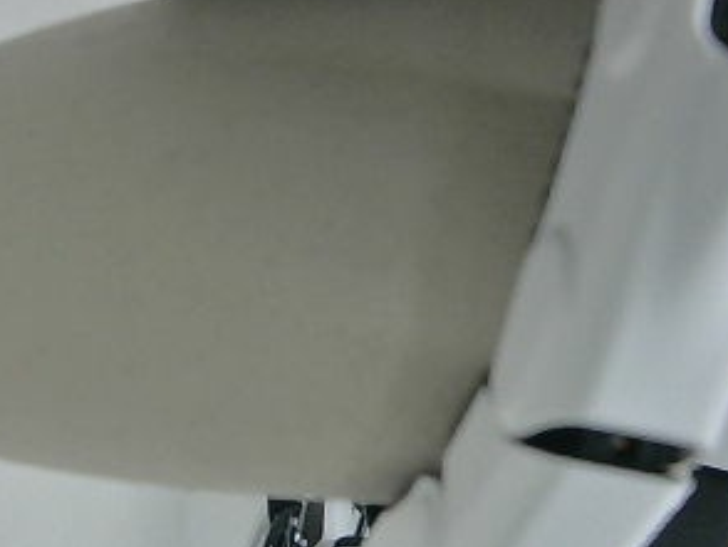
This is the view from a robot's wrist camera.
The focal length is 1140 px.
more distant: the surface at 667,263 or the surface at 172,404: the surface at 172,404
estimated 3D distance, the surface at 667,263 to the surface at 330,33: 2.0in
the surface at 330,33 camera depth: 4.7in
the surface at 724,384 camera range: 3.5in
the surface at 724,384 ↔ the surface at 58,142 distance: 2.9in
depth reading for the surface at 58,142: 4.9in
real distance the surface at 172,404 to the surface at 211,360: 0.3in
